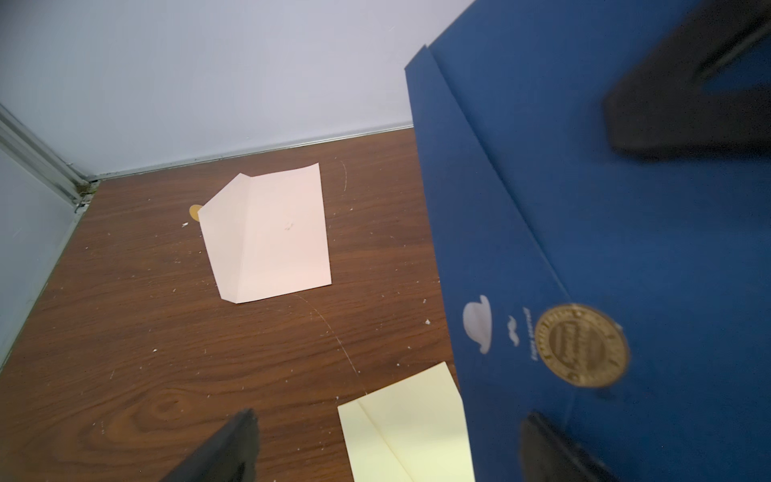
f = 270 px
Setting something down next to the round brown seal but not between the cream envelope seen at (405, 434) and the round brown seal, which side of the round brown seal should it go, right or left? Right.
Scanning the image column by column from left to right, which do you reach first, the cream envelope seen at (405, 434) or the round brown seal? The cream envelope.
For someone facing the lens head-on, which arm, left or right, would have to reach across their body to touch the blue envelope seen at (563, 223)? Right.
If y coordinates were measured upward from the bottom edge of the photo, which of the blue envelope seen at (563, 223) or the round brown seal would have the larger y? The blue envelope.
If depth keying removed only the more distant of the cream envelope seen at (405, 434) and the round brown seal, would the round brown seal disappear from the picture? No.
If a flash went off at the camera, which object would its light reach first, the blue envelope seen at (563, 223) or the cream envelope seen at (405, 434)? The blue envelope.
